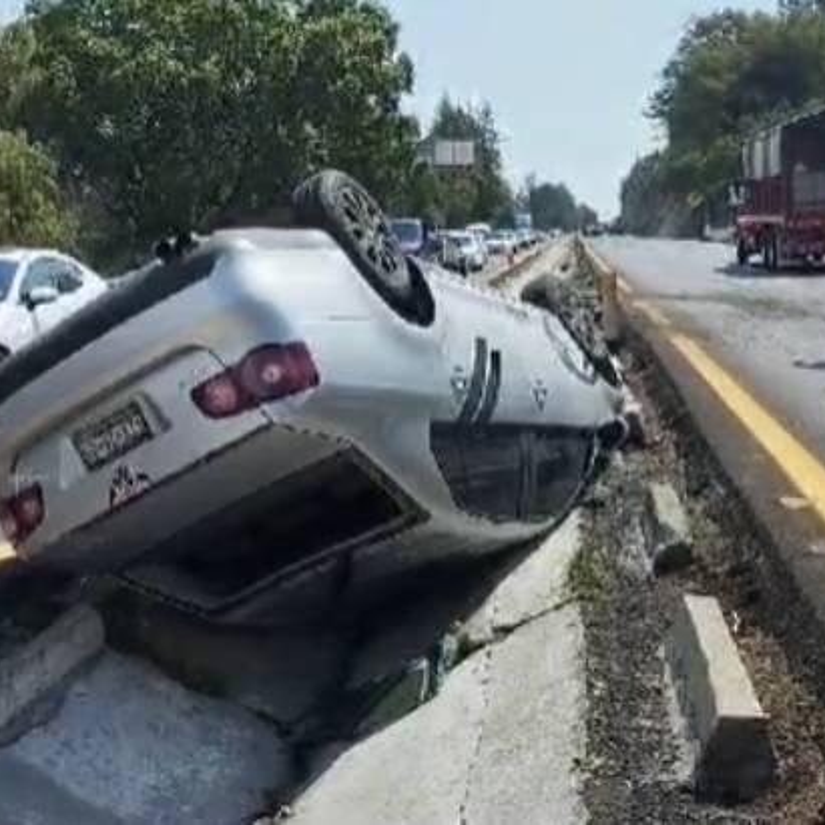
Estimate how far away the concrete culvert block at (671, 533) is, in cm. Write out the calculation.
Edge pixels: (661, 482), (673, 572)
Physical size ~ 36.4 cm
Size in pixels = sqrt((673 - 661)**2 + (572 - 482)**2) = 91 px
Focal length ~ 1750 px
Depth = focal length * physical size / size in pixels = 1750 * 36.4 / 91 = 700.0 cm
